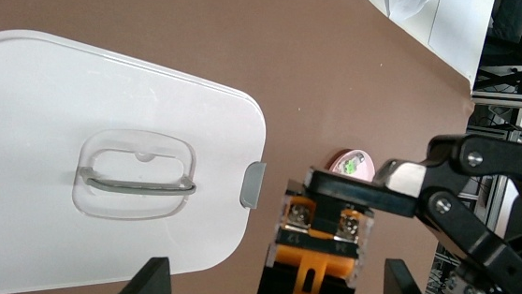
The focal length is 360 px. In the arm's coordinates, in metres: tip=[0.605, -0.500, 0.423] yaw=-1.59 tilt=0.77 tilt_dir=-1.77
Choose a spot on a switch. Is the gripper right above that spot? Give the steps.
Switch: at (315, 264)
Spot straight below the gripper: (98, 165)
Error right in the image ≈ -0.035 m, after correcting for the viewing angle (in raw pixels, the point is right of the landing spot)
Error up in the image ≈ 0.047 m, after correcting for the viewing angle (in raw pixels, the point is below the landing spot)
Image right, in the arm's axes = (cos(yaw), sin(yaw)) = (cos(-1.59), sin(-1.59)) = (-0.019, -1.000)
Image up, in the arm's axes = (-sin(yaw), cos(yaw)) = (1.000, -0.019)
Move = error right × image right + error up × image up = -0.035 × (-0.019, -1.000) + 0.047 × (1.000, -0.019) = (0.048, 0.034) m
Goal = tip + move = (0.605, -0.500) + (0.048, 0.034) = (0.653, -0.466) m
Distance to move = √(0.048² + 0.034²) = 0.059 m
Lined up (within 0.02 m)? 0.059 ≥ 0.02, so no
